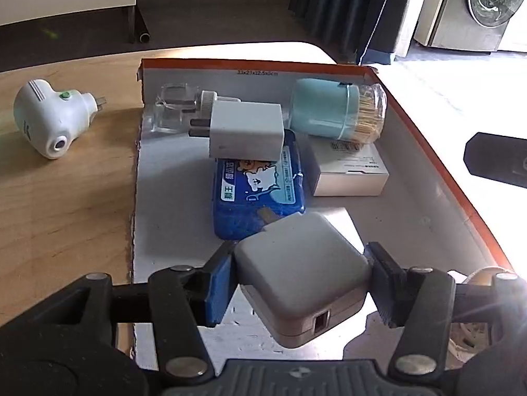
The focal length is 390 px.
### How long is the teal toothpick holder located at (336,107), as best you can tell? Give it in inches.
2.9 in

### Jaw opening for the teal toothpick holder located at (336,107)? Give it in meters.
0.045 m

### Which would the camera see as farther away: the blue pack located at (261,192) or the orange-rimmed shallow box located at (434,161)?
The orange-rimmed shallow box

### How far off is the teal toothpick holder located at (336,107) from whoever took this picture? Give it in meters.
0.285 m

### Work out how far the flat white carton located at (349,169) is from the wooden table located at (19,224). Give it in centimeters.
24.8 cm

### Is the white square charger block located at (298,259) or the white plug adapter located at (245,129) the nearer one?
The white square charger block

